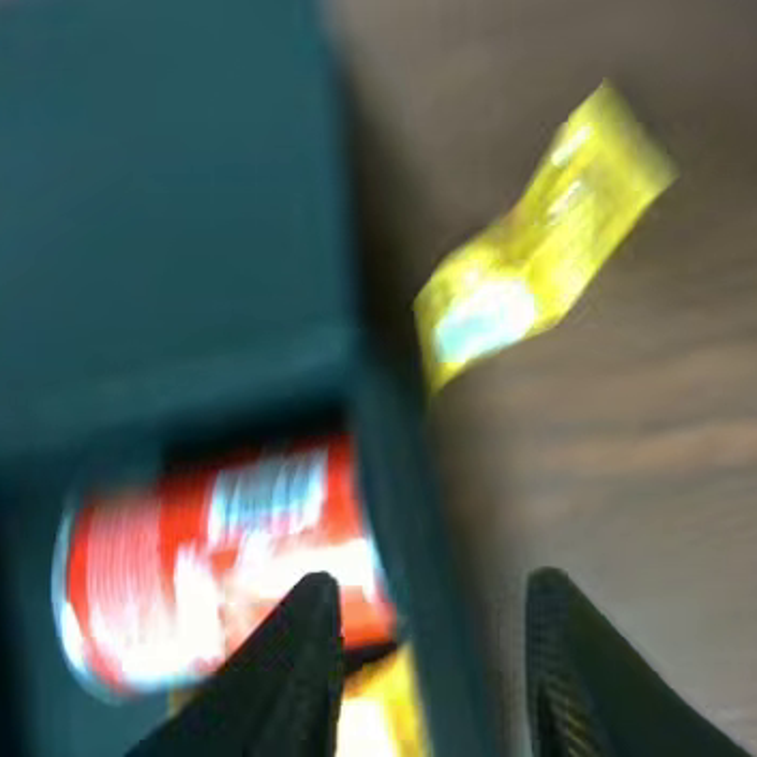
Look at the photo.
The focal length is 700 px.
**Along the gripper's forward direction, how far do the fingertips have left to the yellow sachet at 550,232 in centimeters?**
Approximately 17.1cm.

**Would the gripper have to move left or right to meet the yellow sachet at 550,232?**
Right.

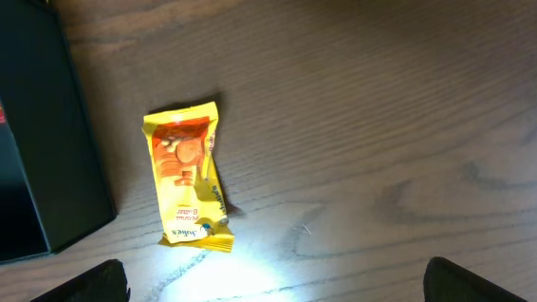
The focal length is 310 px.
**Along the gripper's forward direction, how far do the fingertips have left to the yellow snack packet at 188,176 in centimeters?**
Approximately 14.1cm.

**Would the gripper have to move left or right to meet the yellow snack packet at 188,176?**
Left.

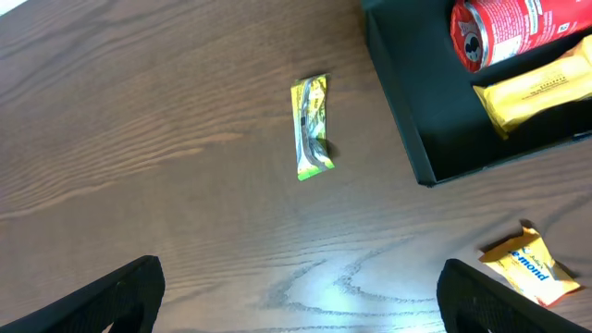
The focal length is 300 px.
**Along the gripper's forward direction, how far do the fingertips have left to the green packet in centimeters?**
Approximately 26.4cm.

**Would the gripper have to move left or right to meet the green packet?**
Right.

